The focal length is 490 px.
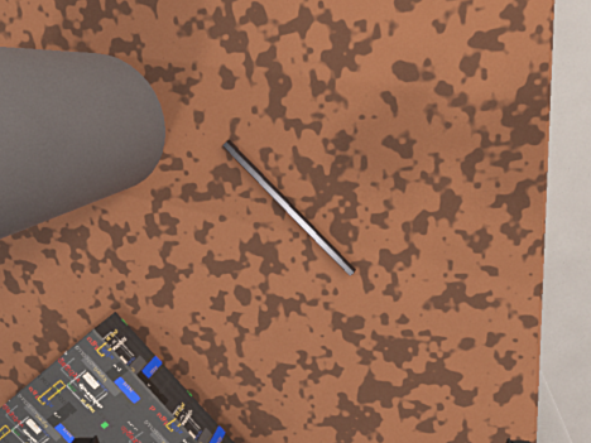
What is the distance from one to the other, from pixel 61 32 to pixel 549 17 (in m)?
0.213

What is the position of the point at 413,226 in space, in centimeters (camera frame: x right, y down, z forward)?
(5.4, 0.2, 22.1)

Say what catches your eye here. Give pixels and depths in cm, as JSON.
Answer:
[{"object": "box", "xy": [135, 436], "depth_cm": 26.6}, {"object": "mug", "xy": [22, 140], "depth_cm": 15.1}]

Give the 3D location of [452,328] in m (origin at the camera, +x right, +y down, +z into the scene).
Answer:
(0.074, 0.051, 0.230)

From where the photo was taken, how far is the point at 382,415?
0.828ft

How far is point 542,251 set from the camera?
0.211 m

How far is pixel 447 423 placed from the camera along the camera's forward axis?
0.245 meters

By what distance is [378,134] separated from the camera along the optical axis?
0.698 feet

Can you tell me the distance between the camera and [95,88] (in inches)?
7.54

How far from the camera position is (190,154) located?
0.236 meters

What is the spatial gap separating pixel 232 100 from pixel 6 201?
0.345 ft

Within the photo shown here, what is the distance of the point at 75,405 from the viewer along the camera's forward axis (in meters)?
0.269

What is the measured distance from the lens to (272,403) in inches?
10.45
